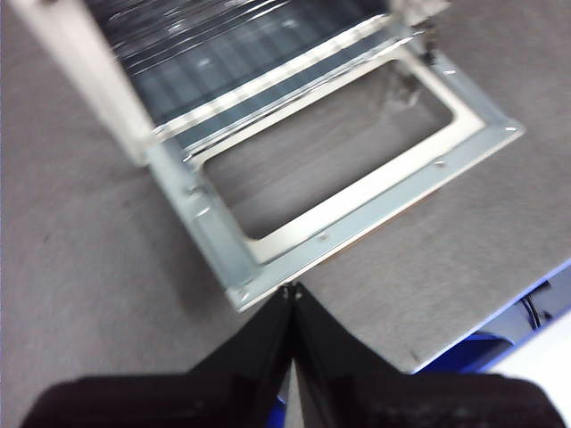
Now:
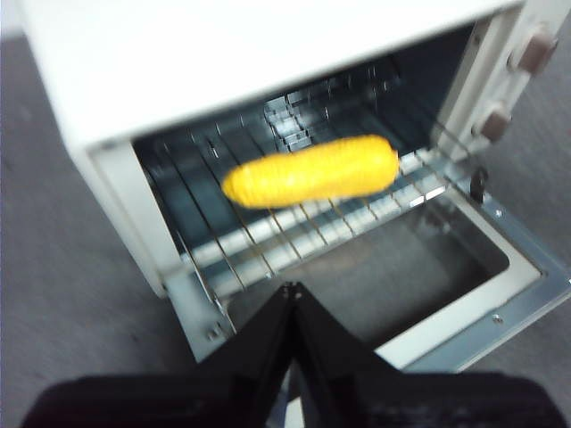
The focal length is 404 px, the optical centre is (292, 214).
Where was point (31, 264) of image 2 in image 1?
[20, 148]
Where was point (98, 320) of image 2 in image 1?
[90, 191]
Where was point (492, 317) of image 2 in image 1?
[436, 164]
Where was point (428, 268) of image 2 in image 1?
[386, 129]
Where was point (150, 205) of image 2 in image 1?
[113, 69]
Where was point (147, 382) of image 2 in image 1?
on the gripper
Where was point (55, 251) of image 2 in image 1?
[40, 134]
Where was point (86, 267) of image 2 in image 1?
[71, 147]
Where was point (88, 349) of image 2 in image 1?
[86, 216]
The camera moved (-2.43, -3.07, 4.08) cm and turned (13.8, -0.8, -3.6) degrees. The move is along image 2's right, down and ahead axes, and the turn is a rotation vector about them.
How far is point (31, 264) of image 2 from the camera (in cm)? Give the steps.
Same point in image 1: (20, 148)
Lens distortion: small
Corrected for the turn = (20, 148) rotated by (-13.8, 0.8, 3.6) degrees = (34, 230)
Disparity in y = 230 - 264 = -34 px
Pixels from centre = 230 - 214 = 16 px
Depth = (focal length × move down - pixels from centre × move ahead) / disparity = (404 × (-3.07) - 16 × 4.08) / (-34) = (-1240.28 - 65.28) / (-34) = -1305.56 / (-34) = 38.4 cm
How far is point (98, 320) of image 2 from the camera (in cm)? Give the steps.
Same point in image 1: (90, 191)
Lens distortion: small
Corrected for the turn = (90, 191) rotated by (-13.8, 0.8, 3.6) degrees = (93, 276)
Disparity in y = 276 - 320 = -44 px
Pixels from centre = 276 - 214 = 62 px
Depth = (focal length × move down - pixels from centre × move ahead) / disparity = (404 × (-3.07) - 62 × 4.08) / (-44) = (-1240.28 - 252.96) / (-44) = -1493.24 / (-44) = 33.9 cm
